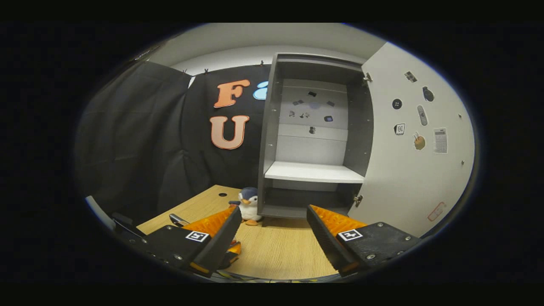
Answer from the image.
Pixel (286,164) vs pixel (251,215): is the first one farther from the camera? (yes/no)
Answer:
Yes.
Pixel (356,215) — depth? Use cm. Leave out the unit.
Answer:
41.9
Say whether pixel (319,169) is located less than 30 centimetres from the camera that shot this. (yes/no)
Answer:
No.
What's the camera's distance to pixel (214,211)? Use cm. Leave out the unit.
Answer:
59.6
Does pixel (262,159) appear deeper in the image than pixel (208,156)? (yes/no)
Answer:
No.
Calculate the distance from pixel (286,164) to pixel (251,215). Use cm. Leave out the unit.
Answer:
33.7
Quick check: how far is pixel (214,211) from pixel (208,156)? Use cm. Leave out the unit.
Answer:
57.0
